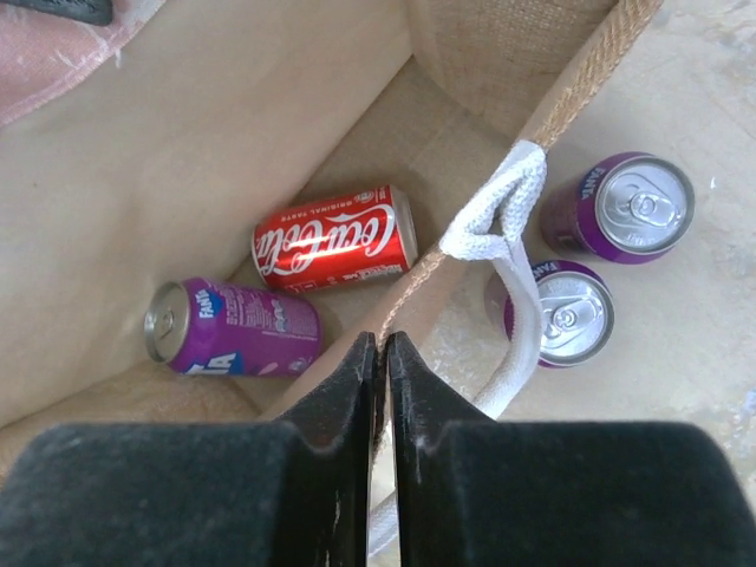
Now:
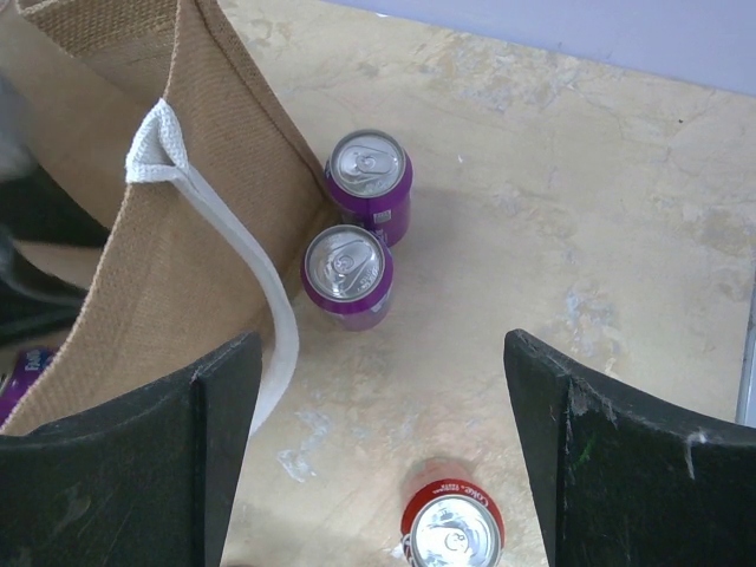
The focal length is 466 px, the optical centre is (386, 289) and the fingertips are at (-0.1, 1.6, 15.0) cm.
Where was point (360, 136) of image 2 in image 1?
[648, 163]
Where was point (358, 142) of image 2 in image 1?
[643, 171]
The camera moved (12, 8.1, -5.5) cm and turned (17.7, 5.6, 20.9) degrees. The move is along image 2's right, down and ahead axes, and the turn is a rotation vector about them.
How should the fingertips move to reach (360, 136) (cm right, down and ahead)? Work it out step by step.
In image 1: (648, 163)
Lens distortion: small
Corrected for the turn = (648, 163) rotated by (-17.7, -5.6, -20.9) degrees = (548, 241)
Parallax in x = 548 − 360 = 188 px
Pixels from centre = 548 − 386 = 162 px
Depth = (focal length × move right − pixels from centre × move ahead) / parallax = (466 × 12 − 162 × (-5.5)) / 188 = (5592 − (-891)) / 188 = 6483 / 188 = 34.5 cm
Right of the camera = (x − centre x) × depth / focal length = (360 − 386) × 34.5 / 466 = -1.9 cm
Down from the camera = (y − centre y) × depth / focal length = (136 − 289) × 34.5 / 466 = -11.3 cm
Offset = (right, down, depth) − fingertips = (-1.9, -11.3, 34.5) − (-0.1, 1.6, 15.0) = (-1.8, -12.9, 19.5) cm
Would closing now pinch that exact spot? no
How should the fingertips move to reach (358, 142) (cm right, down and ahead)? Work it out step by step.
In image 1: (643, 171)
Lens distortion: small
Corrected for the turn = (643, 171) rotated by (-17.7, -5.6, -20.9) degrees = (548, 249)
Parallax in x = 548 − 358 = 190 px
Pixels from centre = 548 − 386 = 162 px
Depth = (focal length × move right − pixels from centre × move ahead) / parallax = (466 × 12 − 162 × (-5.5)) / 190 = (5592 − (-891)) / 190 = 6483 / 190 = 34.1 cm
Right of the camera = (x − centre x) × depth / focal length = (358 − 386) × 34.1 / 466 = -2.0 cm
Down from the camera = (y − centre y) × depth / focal length = (142 − 289) × 34.1 / 466 = -10.8 cm
Offset = (right, down, depth) − fingertips = (-2.0, -10.8, 34.1) − (-0.1, 1.6, 15.0) = (-1.9, -12.4, 19.1) cm
Would closing now pinch that exact spot? no
